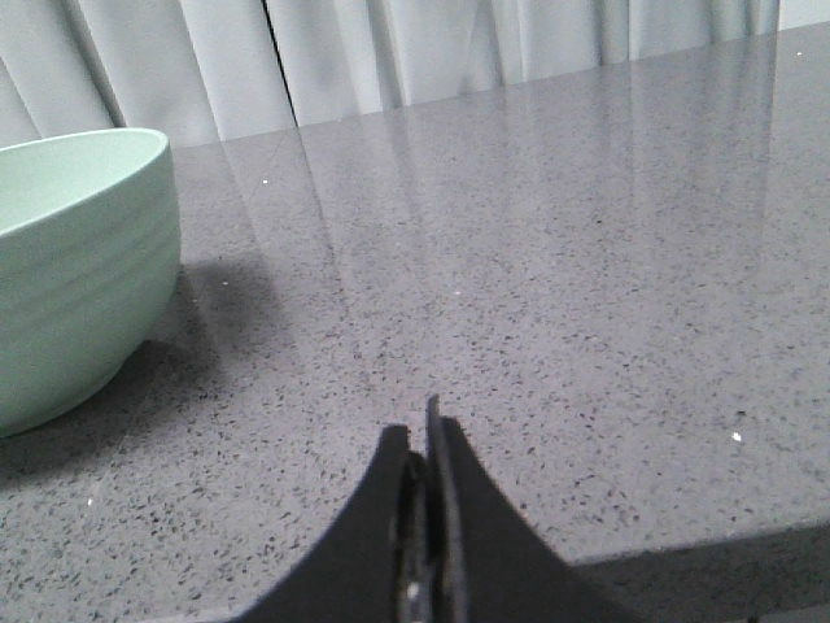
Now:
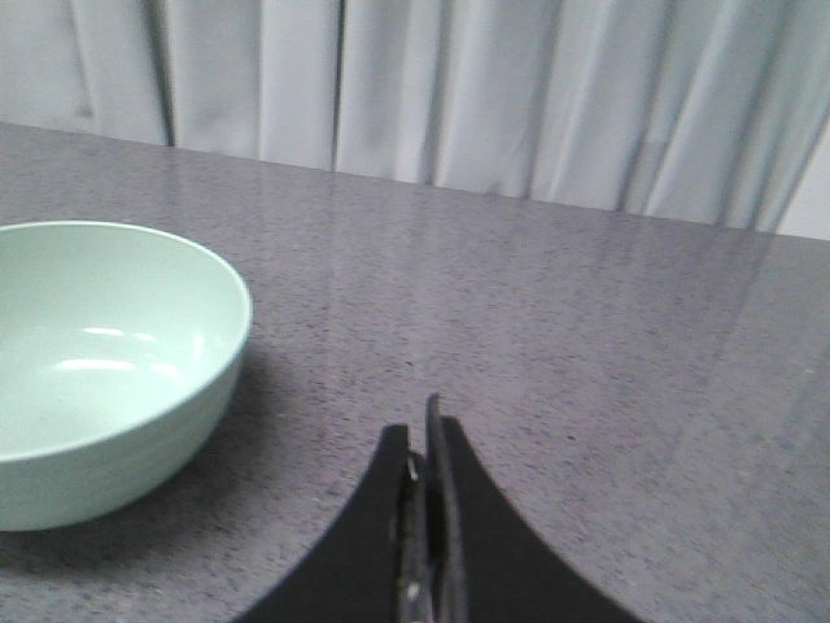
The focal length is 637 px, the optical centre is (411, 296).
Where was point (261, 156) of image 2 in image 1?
[220, 137]
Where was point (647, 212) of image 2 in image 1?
[632, 56]
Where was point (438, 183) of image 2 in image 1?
[406, 102]
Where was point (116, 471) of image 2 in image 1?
[23, 309]
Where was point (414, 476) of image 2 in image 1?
on the gripper
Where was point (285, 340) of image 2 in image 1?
[262, 245]
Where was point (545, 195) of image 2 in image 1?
[520, 76]
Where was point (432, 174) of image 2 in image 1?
[398, 95]
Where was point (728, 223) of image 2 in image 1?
[724, 38]
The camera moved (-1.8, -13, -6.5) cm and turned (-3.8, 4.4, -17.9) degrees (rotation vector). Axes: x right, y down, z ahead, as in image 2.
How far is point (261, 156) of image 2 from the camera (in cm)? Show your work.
Same point in image 1: (220, 137)
Lens distortion: small
With the camera's turn undone = (220, 137) rotated by (3.8, -4.4, 17.9) degrees = (229, 26)
Parallax in y = 26 - 156 = -130 px
Pixels from centre = 26 - 296 = -270 px
Depth = (focal length × move down - pixels from centre × move ahead) / parallax = (637 × (-13) - (-270) × (-6.5)) / (-130) = (-8281 - 1755) / (-130) = -10036 / (-130) = 77.2 cm
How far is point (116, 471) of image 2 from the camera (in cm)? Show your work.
Same point in image 1: (23, 309)
Lens distortion: small
With the camera's turn undone = (23, 309) rotated by (3.8, -4.4, 17.9) degrees = (-27, 132)
Parallax in y = 132 - 471 = -339 px
Pixels from centre = 132 - 296 = -164 px
Depth = (focal length × move down - pixels from centre × move ahead) / parallax = (637 × (-13) - (-164) × (-6.5)) / (-339) = (-8281 - 1066) / (-339) = -9347 / (-339) = 27.6 cm
